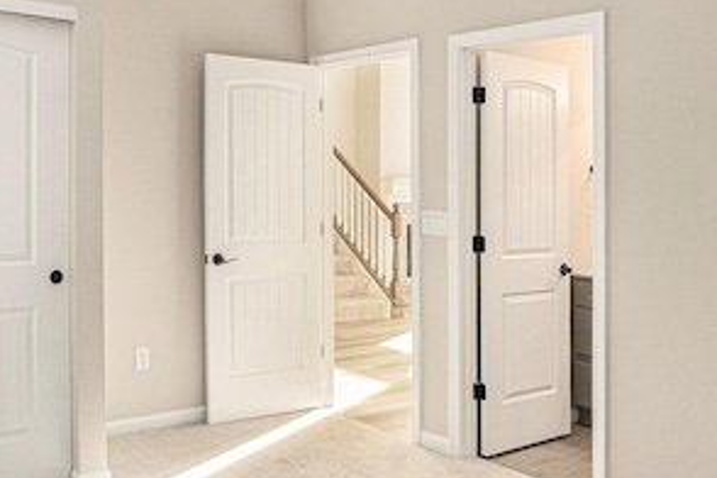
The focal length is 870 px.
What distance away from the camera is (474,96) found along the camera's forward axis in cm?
438

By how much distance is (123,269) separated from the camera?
4.57 m

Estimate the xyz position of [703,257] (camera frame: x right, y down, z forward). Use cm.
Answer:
(130, 6, 346)

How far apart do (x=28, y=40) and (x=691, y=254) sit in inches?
111

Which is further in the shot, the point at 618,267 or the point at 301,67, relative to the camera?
the point at 301,67

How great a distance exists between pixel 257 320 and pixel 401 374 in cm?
160

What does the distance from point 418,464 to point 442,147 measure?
156cm

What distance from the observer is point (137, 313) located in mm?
4638

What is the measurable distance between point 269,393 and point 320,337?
461 mm

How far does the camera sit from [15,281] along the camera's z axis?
3574 mm

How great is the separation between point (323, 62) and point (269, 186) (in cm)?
82

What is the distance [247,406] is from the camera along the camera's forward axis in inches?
197

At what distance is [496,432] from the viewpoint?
4.52 metres

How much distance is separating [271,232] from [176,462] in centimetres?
142

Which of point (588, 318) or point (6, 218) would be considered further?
point (588, 318)

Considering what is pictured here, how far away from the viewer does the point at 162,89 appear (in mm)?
4641

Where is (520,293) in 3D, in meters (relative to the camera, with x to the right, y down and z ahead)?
(0.83, 0.28, 4.63)

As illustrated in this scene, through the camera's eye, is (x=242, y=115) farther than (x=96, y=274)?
Yes

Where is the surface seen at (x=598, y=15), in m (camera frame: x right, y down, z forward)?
(1.00, -0.94, 3.71)

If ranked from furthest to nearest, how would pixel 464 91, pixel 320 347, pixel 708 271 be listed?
pixel 320 347
pixel 464 91
pixel 708 271

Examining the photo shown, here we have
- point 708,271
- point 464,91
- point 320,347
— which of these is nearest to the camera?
point 708,271

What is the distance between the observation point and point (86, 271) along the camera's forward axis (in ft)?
12.2

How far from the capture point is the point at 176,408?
484 centimetres
